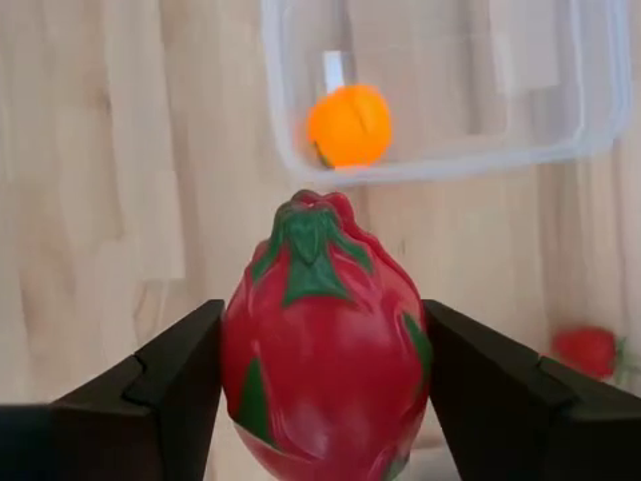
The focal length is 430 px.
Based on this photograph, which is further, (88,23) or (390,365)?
(88,23)

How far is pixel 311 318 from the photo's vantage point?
0.255 ft

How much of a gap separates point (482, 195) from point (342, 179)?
0.097 metres

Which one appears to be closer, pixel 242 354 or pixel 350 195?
pixel 242 354

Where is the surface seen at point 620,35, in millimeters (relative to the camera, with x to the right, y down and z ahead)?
(198, -136, 299)

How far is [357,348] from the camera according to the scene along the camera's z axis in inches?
3.02

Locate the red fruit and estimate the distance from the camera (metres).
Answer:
(323,353), 0.076 metres

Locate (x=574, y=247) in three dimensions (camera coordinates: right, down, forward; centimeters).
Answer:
(17.2, 0.5, 30.4)

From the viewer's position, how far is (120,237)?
1.051 feet

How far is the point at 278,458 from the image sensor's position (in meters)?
0.081

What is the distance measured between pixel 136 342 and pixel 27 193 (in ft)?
0.481

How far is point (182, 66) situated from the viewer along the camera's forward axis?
315 mm

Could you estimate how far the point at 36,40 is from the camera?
32.1cm

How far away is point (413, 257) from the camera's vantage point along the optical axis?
0.310 meters

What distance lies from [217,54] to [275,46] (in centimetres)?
4.4

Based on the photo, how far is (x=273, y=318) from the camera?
0.080 metres

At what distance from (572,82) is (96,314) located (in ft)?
1.248

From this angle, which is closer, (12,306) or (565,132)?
(565,132)
